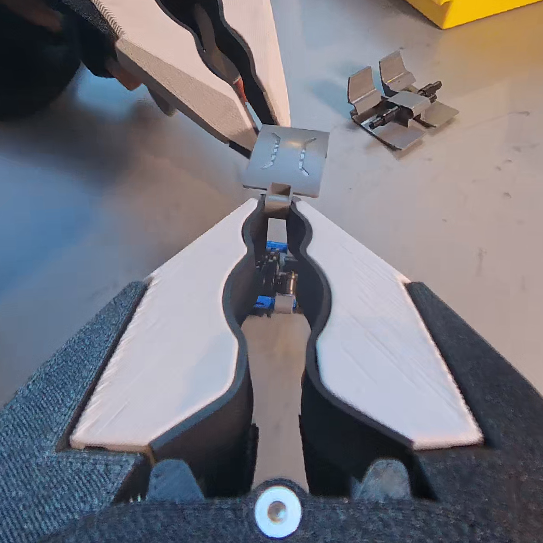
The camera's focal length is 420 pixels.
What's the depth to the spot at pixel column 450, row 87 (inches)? About 10.7 inches from the camera.
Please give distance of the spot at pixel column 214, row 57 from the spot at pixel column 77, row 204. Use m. I get 0.107 meters.
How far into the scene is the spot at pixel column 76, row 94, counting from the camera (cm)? Around 27.0 centimeters.
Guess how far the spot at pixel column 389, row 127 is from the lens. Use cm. 25.0 centimeters, roughly.
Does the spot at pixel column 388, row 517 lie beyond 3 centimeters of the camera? yes
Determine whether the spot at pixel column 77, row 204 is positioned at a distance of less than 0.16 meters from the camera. no
